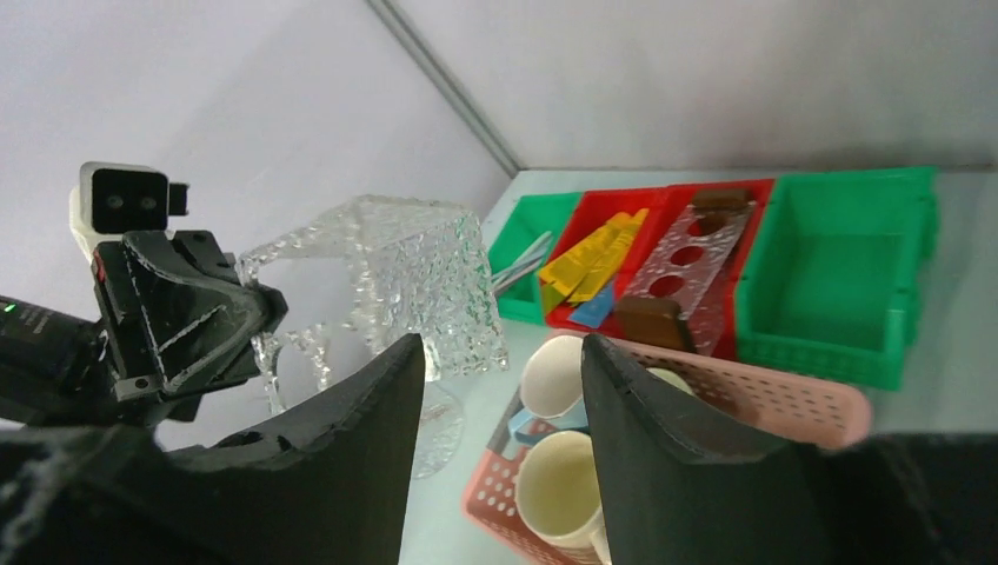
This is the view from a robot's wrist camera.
> What forward advance puts the fingertips level with the white mug at pixel (559, 506) (cm)? Leave out the unit.
4.8
> Which direction and how far sideways to align the fingertips with the light blue mug at pixel (552, 371) (cm)? Leave out the unit. Count right as positive.
4.8
> In this wrist-cam shot, is the white mug at pixel (559, 506) right of the fingers?
yes
> How much does the wrist need to advance for the fingertips to be even with the light blue mug at pixel (552, 371) (cm)? Leave out the unit.
16.5
